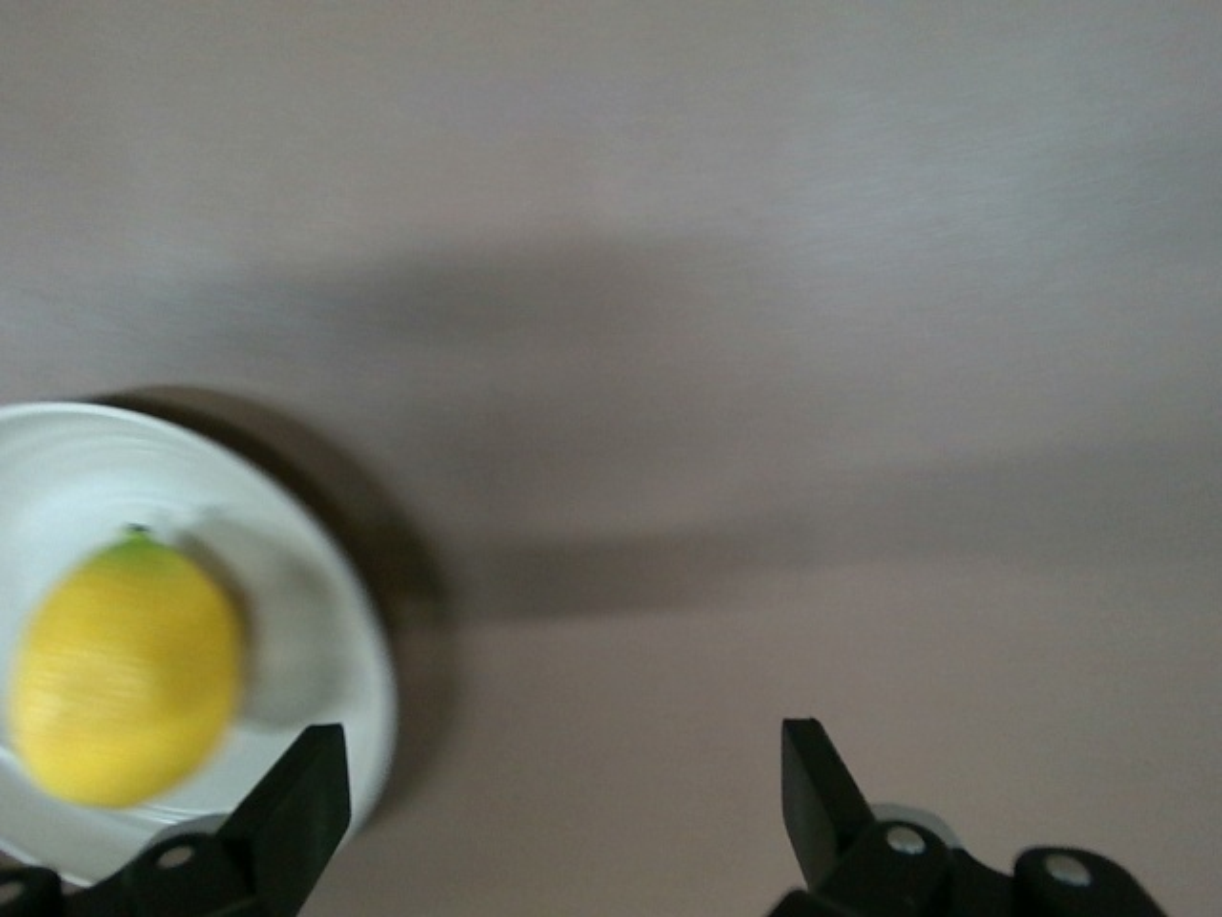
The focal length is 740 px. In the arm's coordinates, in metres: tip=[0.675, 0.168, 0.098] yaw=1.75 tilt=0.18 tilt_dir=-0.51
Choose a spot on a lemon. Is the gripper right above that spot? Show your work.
Lemon: at (125, 688)
Spot straight below the gripper: (616, 555)
Error right in the image ≈ -0.149 m
Error up in the image ≈ -0.027 m
Image right, in the arm's axes = (cos(yaw), sin(yaw)) = (cos(1.75), sin(1.75)) = (-0.178, 0.984)
Image up, in the arm's axes = (-sin(yaw), cos(yaw)) = (-0.984, -0.178)
Move = error right × image right + error up × image up = -0.149 × (-0.178, 0.984) + (-0.027) × (-0.984, -0.178) = (0.053, -0.142) m
Target = tip + move = (0.675, 0.168) + (0.053, -0.142) = (0.728, 0.026) m
Length of the move = √(0.053² + (-0.142)²) = 0.152 m
Lined up (within 0.02 m)? 0.152 ≥ 0.02, so no
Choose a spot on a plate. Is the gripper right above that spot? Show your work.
Plate: at (86, 469)
Spot straight below the gripper: (616, 555)
Error right in the image ≈ -0.188 m
Error up in the image ≈ 0.032 m
Image right, in the arm's axes = (cos(yaw), sin(yaw)) = (cos(1.75), sin(1.75)) = (-0.178, 0.984)
Image up, in the arm's axes = (-sin(yaw), cos(yaw)) = (-0.984, -0.178)
Move = error right × image right + error up × image up = -0.188 × (-0.178, 0.984) + 0.032 × (-0.984, -0.178) = (0.002, -0.191) m
Target = tip + move = (0.675, 0.168) + (0.002, -0.191) = (0.677, -0.023) m
Length of the move = √(0.002² + (-0.191)²) = 0.191 m
Lined up (within 0.02 m)? 0.191 ≥ 0.02, so no
